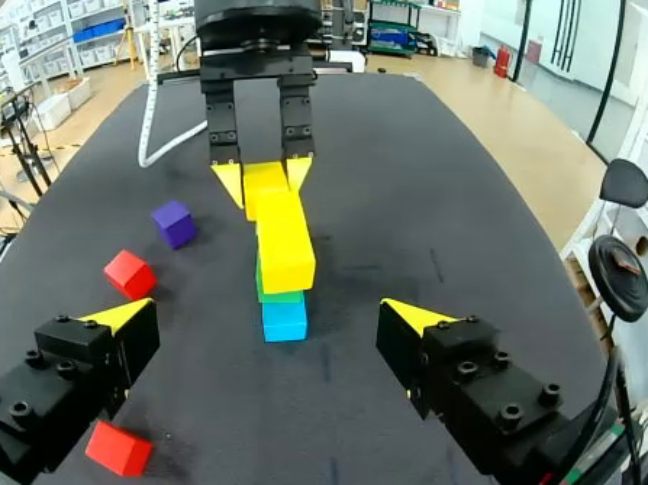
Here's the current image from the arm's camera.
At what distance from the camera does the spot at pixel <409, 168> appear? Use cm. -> 38.4
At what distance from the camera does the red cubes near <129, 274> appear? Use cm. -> 21.4
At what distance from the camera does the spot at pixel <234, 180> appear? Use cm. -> 20.5
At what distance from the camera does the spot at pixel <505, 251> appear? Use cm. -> 29.8
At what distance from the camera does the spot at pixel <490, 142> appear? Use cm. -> 192.5
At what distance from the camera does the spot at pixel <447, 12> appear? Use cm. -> 312.4
